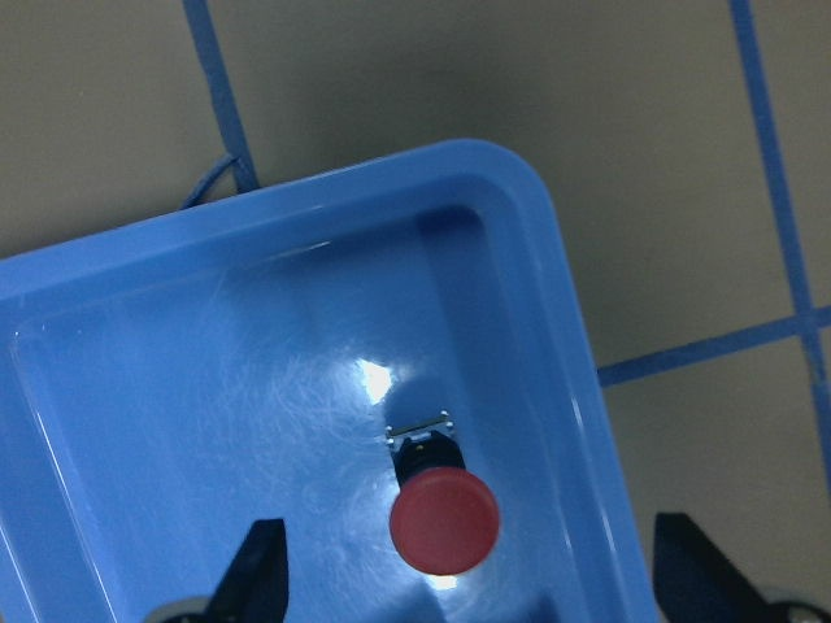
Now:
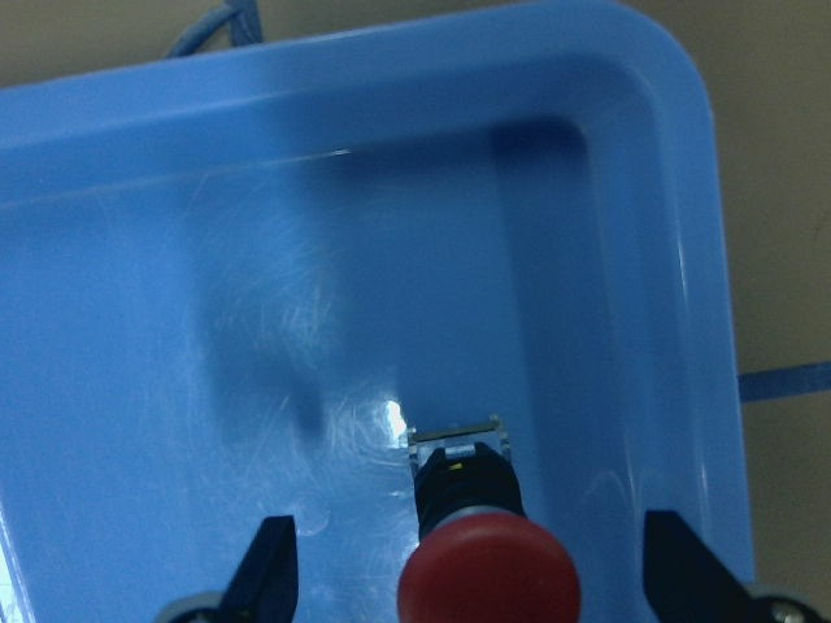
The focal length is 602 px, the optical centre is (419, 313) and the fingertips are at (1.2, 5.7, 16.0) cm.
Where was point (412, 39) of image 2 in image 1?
[354, 177]
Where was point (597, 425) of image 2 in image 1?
[514, 409]
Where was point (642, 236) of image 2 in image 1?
[522, 280]
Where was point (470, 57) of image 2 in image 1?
[394, 183]
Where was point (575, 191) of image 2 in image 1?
[478, 250]
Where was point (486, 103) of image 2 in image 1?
[410, 203]
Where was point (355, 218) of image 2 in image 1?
[333, 287]
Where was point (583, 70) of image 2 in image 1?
[467, 181]
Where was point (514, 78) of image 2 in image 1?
[425, 190]
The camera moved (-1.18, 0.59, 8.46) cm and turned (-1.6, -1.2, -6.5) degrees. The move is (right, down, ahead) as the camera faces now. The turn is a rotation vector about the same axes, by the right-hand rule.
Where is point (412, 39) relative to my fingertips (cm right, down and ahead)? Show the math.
Match in image 1: (354, 177)
Lens distortion: small
Corrected for the turn = (354, 177) rotated by (1.6, 1.2, 6.5) degrees = (383, 154)
Shift in y = 154 − 39 = 115 px
Pixels from centre = 154 − 313 = -159 px
Depth = (focal length × move down − pixels from centre × move ahead) / shift = (602 × 0.59 − (-159) × 8.46) / 115 = (355.18 − (-1345.14)) / 115 = 1700.32 / 115 = 14.8 cm
Right of the camera = (x − centre x) × depth / focal length = (412 − 419) × 14.8 / 602 = -0.2 cm
Down from the camera = (y − centre y) × depth / focal length = (39 − 313) × 14.8 / 602 = -6.7 cm
From the fingertips = (right, down, depth) − fingertips = (-0.2, -6.7, 14.8) − (1.2, 5.7, 16.0) = (-1.4, -12.4, -1.2) cm
Is that point where the fingertips would close? no
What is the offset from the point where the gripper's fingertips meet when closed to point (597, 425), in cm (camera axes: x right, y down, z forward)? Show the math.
Match in image 1: (514, 409)
Lens distortion: small
Corrected for the turn = (514, 409) rotated by (1.6, 1.2, 6.5) degrees = (516, 403)
Shift in x = 516 − 597 = -81 px
Pixels from centre = 516 − 419 = 97 px
Depth = (focal length × move right − pixels from centre × move ahead) / shift = (602 × (-1.18) − 97 × 8.46) / (-81) = (-710.36 − 820.62) / (-81) = -1530.98 / (-81) = 18.9 cm
Right of the camera = (x − centre x) × depth / focal length = (597 − 419) × 18.9 / 602 = 5.6 cm
Down from the camera = (y − centre y) × depth / focal length = (425 − 313) × 18.9 / 602 = 3.5 cm
From the fingertips = (right, down, depth) − fingertips = (5.6, 3.5, 18.9) − (1.2, 5.7, 16.0) = (4.4, -2.2, 2.9) cm
Is that point where the fingertips would close? no
